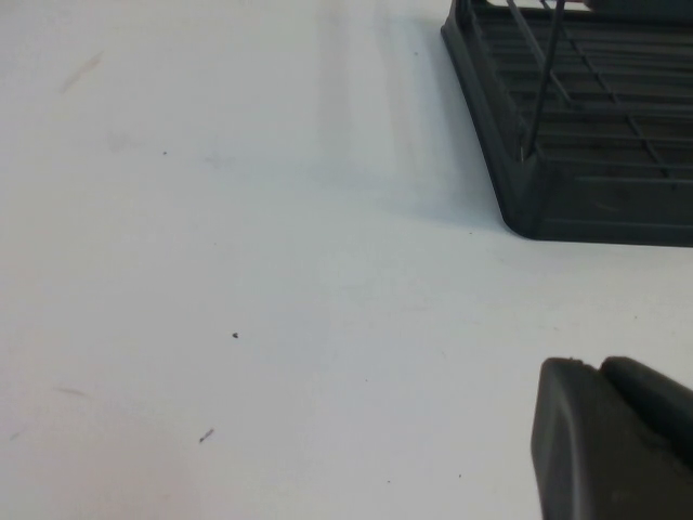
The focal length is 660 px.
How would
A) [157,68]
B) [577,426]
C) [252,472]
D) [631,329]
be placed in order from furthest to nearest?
[157,68] > [631,329] > [252,472] > [577,426]

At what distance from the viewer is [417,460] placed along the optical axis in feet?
0.848

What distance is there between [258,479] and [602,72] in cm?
39.2

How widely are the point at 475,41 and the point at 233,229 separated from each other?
237mm

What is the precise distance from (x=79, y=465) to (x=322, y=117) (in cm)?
27.9

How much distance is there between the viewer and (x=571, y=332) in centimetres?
31.1

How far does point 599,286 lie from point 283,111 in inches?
9.53

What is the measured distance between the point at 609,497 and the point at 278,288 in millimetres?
263

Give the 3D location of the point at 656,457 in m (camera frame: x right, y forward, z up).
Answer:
(0.039, 0.084, -0.024)

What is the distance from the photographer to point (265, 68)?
0.502 metres

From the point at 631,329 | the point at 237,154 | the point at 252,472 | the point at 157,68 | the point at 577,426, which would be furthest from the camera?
the point at 157,68

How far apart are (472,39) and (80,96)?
0.926 ft

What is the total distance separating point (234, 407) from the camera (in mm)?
277

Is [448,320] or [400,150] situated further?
[400,150]

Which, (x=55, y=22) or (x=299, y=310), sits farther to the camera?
(x=55, y=22)

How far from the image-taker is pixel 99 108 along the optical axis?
0.451m

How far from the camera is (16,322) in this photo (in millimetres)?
313

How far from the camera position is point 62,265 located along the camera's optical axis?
341mm

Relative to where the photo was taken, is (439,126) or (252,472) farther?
(439,126)

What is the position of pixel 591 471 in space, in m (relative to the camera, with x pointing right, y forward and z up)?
(0.029, 0.080, -0.025)

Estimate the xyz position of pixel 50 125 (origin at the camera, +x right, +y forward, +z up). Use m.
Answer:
(-0.196, 0.436, 0.093)

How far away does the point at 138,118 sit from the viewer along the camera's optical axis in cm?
44.4

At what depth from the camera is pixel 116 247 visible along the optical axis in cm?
35.1
